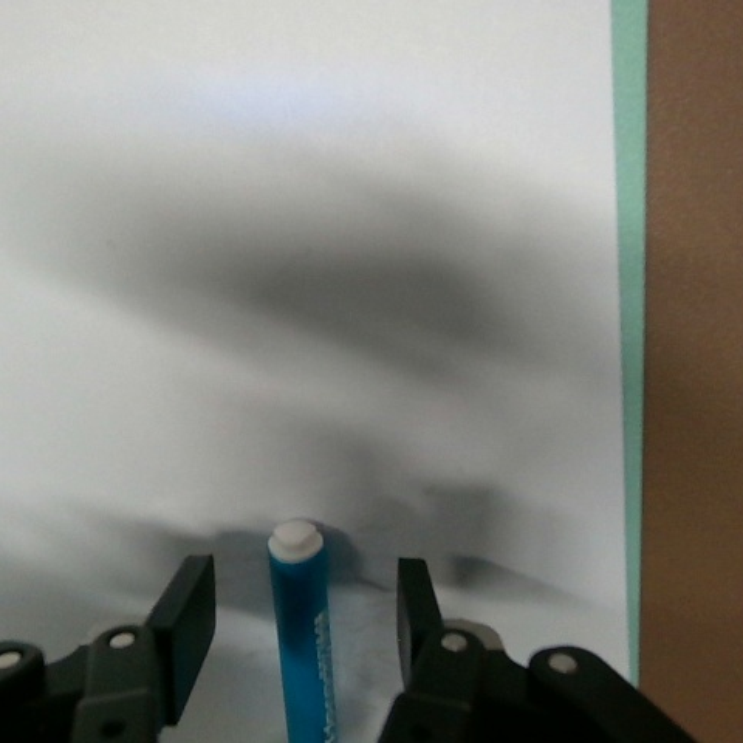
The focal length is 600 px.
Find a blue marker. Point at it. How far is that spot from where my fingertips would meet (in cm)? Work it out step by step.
Where the fingertips would meet: at (309, 592), depth: about 16.4 cm
Blue marker: at (299, 556), depth: about 15.7 cm
Forward = object depth - fingertip depth = 15.7 - 16.4 = -0.7 cm
Right of the fingertips: about -0.2 cm
Down from the fingertips: about -1.2 cm
Straight-line distance = sqrt(forward^2 + right^2 + down^2) = sqrt((-0.7)^2 + (-0.2)^2 + (-1.2)^2) = 1.4 cm
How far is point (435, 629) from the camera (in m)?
0.12
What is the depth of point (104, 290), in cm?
15.6
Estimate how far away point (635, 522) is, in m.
0.17
